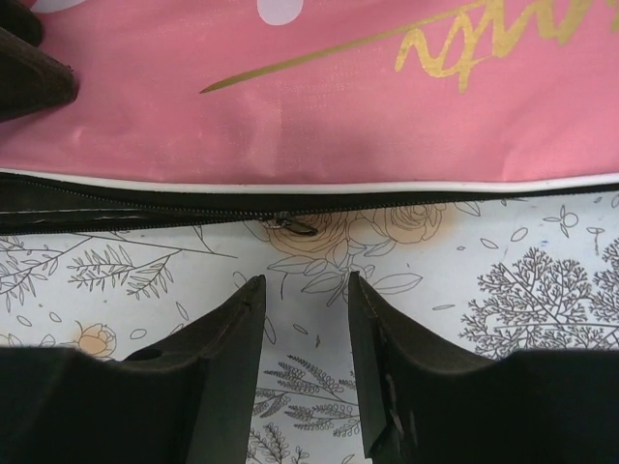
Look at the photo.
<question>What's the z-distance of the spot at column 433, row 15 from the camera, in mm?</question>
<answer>118 mm.</answer>
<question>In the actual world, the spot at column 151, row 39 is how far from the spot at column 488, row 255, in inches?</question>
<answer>5.9 in.</answer>
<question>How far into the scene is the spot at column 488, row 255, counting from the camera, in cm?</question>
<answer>15.4 cm.</answer>
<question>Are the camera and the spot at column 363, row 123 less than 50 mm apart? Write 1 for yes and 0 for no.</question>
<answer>0</answer>
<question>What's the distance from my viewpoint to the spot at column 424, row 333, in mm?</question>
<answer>90 mm.</answer>
